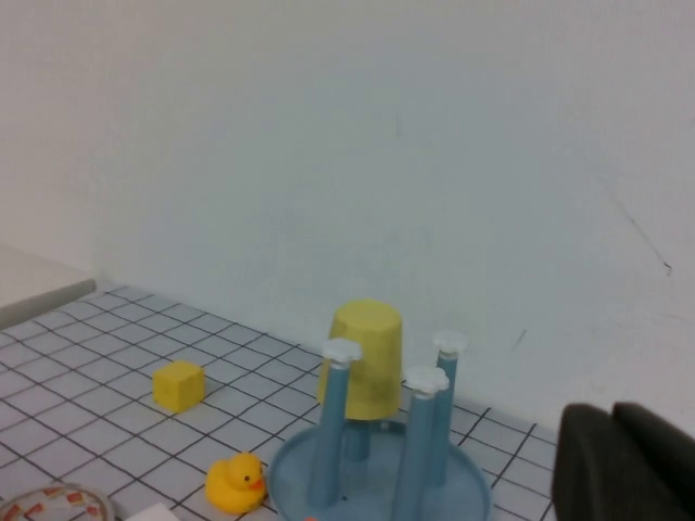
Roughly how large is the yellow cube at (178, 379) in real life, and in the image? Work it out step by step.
Actual size ≈ 4.4 cm
Edge pixels: (178, 360), (178, 411)
Apparent size = 411 - 360 = 51 px
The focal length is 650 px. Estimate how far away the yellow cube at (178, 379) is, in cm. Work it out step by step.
Depth = focal length · actual size / apparent size = 650 · 4.4 / 51 = 56.1 cm
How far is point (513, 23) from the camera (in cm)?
50.6
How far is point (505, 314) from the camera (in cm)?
57.8
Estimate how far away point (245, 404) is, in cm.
57.6
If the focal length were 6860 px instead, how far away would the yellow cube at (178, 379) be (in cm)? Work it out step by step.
Depth = focal length · actual size / apparent size = 6860 · 4.4 / 51 = 591.8 cm
